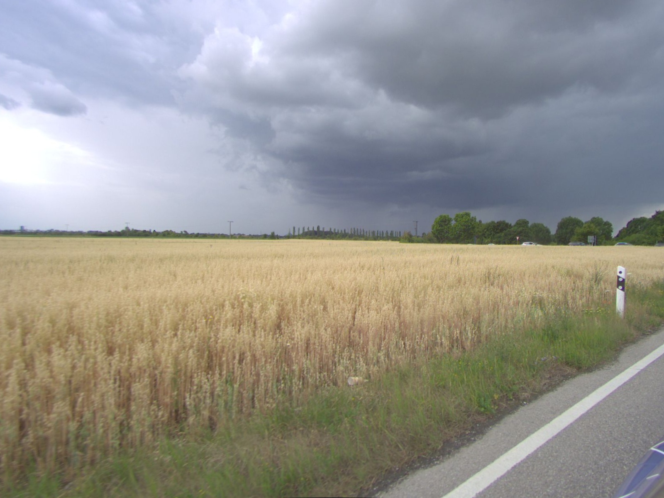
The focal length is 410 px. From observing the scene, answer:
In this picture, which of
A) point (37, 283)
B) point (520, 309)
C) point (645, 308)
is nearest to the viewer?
point (37, 283)

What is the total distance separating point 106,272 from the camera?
6747 millimetres

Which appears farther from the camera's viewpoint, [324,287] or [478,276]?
[478,276]

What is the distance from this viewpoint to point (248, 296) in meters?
5.09

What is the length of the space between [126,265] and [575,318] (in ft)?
27.5

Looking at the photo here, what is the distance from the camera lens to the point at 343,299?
19.6 ft

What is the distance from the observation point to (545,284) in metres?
9.62

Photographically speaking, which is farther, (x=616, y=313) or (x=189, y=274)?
(x=616, y=313)

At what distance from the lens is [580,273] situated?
11807 mm

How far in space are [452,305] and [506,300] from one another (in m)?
1.42

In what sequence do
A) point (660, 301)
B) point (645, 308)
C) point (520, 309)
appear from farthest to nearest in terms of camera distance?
1. point (660, 301)
2. point (645, 308)
3. point (520, 309)

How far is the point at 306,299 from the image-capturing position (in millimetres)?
5746

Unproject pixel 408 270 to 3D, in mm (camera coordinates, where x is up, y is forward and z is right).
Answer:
(-416, 8165, 1523)

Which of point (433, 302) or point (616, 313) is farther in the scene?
point (616, 313)

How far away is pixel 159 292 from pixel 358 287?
2.88 meters

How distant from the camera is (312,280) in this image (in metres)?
6.17

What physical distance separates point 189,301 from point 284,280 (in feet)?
6.36

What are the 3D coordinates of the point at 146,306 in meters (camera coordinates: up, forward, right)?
(-0.59, 4.41, -1.98)

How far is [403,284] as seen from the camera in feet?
23.7

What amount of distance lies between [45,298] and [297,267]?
4.28 meters

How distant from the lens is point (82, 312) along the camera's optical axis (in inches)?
157

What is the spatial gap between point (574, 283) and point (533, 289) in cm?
262

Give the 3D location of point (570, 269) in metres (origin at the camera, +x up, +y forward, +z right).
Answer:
(-0.58, 11.76, 6.82)
